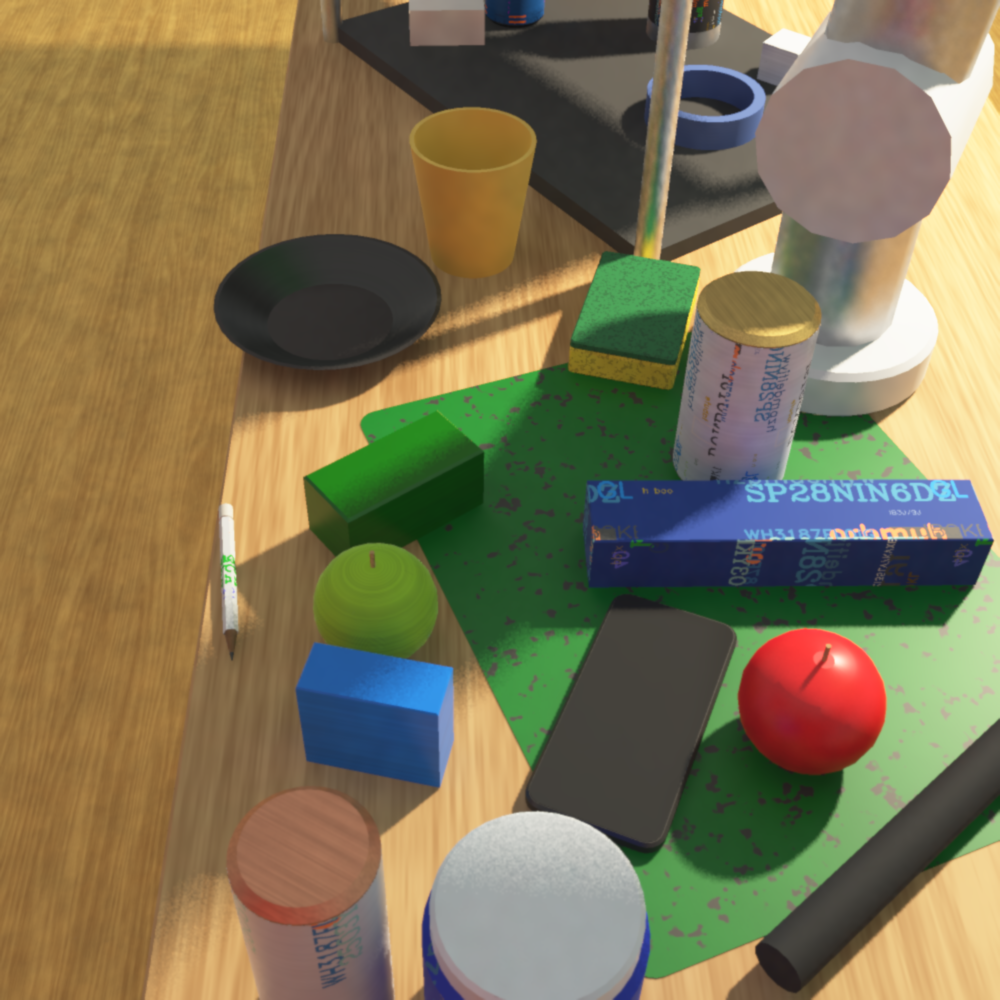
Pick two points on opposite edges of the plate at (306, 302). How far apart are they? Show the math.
True size: about 14.7 cm
Opposite edges: (214, 302), (440, 302)
Apparent size = 440 - 214 = 226 px
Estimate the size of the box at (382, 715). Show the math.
True size: about 7.5 cm
Opposite edges: (297, 699), (453, 729)
Apparent size = sqrt((453 - 297)^2 + (729 - 699)^2) = 159 px
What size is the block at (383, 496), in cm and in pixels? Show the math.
True size: about 10.4 cm
Opposite edges: (313, 532), (480, 448)
Apparent size = sqrt((480 - 313)^2 + (532 - 448)^2) = 187 px
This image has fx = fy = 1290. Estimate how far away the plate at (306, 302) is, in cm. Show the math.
Distance from the camera = focal length * true size / apparent size = 1290 * 14.7 / 226 = 83.9 cm
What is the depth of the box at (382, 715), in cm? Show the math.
Distance from the camera = focal length * true size / apparent size = 1290 * 7.5 / 159 = 60.8 cm
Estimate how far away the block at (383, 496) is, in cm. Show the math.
Distance from the camera = focal length * true size / apparent size = 1290 * 10.4 / 187 = 71.7 cm
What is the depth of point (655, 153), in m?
0.839
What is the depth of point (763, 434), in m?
0.711
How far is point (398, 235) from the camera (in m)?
0.941
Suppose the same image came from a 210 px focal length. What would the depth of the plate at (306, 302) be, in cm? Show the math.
Distance from the camera = focal length * true size / apparent size = 210 * 14.7 / 226 = 13.7 cm
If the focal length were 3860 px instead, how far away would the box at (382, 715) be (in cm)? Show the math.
Distance from the camera = focal length * true size / apparent size = 3860 * 7.5 / 159 = 182.1 cm
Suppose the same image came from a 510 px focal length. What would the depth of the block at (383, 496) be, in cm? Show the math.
Distance from the camera = focal length * true size / apparent size = 510 * 10.4 / 187 = 28.4 cm
